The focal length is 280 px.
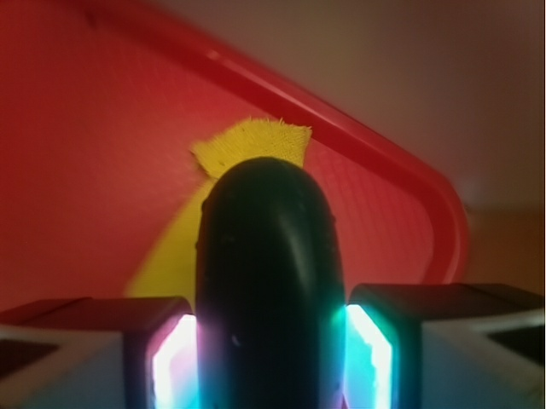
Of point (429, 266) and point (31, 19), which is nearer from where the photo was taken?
point (31, 19)

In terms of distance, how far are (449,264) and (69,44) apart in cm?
29.6

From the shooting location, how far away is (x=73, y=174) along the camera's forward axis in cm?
16.2

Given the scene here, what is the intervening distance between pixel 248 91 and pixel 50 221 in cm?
14.3

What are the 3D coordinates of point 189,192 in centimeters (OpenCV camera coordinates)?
(-4.3, -1.0, 17.3)

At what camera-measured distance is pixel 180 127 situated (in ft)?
0.56

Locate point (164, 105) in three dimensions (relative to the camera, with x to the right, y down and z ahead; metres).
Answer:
(-0.058, -0.063, 0.170)

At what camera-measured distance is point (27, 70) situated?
0.15 m

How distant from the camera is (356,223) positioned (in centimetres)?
19.4

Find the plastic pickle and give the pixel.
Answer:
(269,273)

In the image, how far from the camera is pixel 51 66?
0.518 feet

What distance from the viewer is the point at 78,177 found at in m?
0.16

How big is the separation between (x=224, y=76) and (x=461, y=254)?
8.24 inches

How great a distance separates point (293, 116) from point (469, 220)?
15.5 cm

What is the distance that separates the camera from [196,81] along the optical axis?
0.567ft

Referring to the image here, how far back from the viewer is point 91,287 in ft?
0.54
